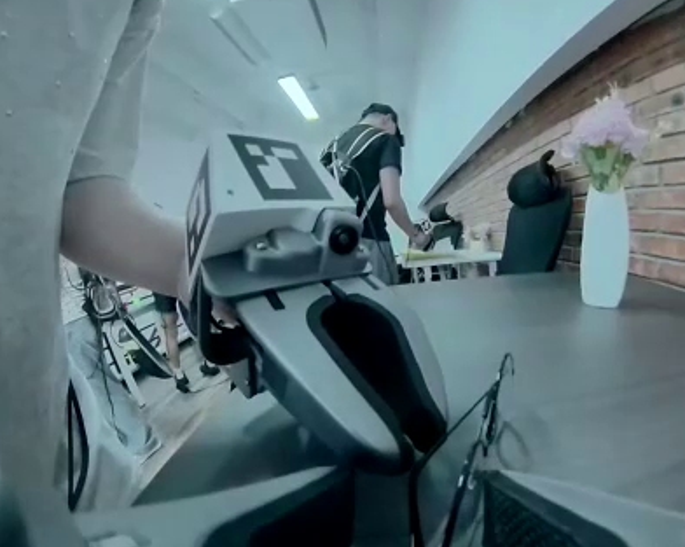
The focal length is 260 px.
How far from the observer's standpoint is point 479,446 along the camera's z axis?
12.0cm

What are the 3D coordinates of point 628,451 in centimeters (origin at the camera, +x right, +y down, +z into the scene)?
(15.7, 9.5, 6.8)

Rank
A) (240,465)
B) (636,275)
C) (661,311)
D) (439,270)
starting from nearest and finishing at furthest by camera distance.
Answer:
(240,465), (661,311), (636,275), (439,270)

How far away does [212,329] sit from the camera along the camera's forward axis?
138 mm

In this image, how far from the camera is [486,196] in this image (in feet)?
5.704

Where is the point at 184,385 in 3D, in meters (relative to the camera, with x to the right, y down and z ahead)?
(-1.654, 1.023, 2.464)

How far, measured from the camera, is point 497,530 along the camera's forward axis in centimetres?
4.7

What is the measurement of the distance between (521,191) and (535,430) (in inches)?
45.05

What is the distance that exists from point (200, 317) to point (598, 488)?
22.2cm

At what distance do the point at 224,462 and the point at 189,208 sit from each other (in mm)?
165

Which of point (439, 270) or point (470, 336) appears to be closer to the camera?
point (470, 336)

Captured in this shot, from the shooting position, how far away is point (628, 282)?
0.402 m

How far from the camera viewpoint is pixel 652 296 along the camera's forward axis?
287mm

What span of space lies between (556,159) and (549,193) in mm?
201

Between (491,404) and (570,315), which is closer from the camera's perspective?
(491,404)

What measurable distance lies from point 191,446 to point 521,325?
15.10 inches

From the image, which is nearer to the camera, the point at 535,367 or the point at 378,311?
the point at 378,311

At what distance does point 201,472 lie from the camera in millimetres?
150

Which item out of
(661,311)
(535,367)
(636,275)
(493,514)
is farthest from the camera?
(636,275)

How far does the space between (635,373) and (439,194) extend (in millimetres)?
3662

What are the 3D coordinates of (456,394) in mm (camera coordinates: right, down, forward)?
(89, 95, 180)

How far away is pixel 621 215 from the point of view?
0.258 m

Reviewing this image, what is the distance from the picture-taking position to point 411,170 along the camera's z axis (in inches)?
166.00
